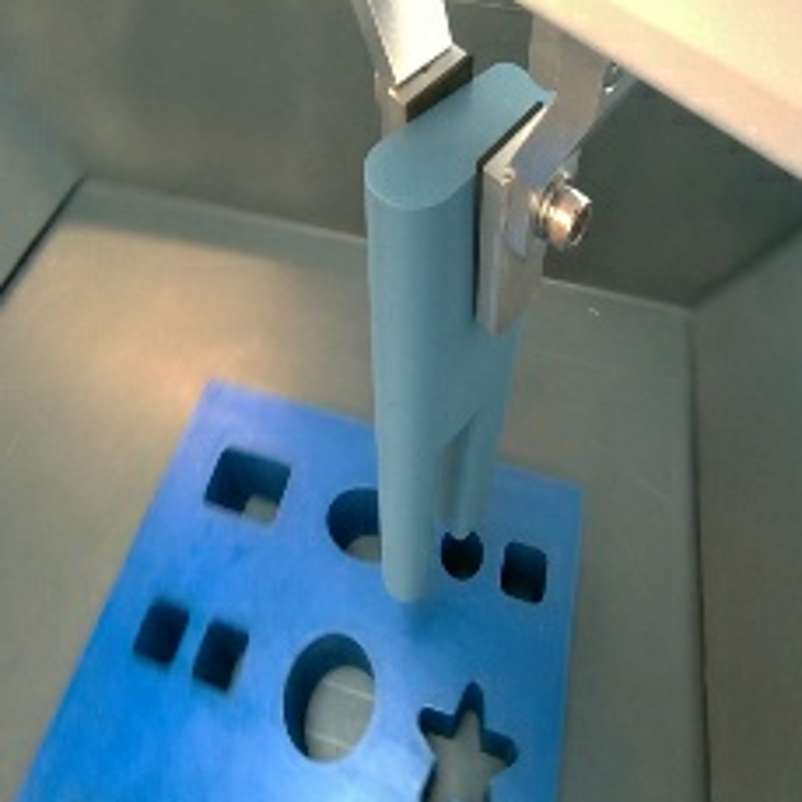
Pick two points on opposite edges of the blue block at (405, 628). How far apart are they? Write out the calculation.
True span ≈ 23.0 cm
Edge pixels: (107, 603), (568, 642)
Span in the image = √((568 - 107)² + (642 - 603)²) = 463 px
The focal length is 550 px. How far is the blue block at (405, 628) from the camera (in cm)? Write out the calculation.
Distance from the camera = focal length · true span / span in the image = 550 · 23.0 / 463 = 27.3 cm
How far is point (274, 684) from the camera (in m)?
0.257
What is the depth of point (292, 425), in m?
0.319
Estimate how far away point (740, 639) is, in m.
0.290
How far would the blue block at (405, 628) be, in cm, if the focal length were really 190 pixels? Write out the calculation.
Distance from the camera = focal length · true span / span in the image = 190 · 23.0 / 463 = 9.4 cm
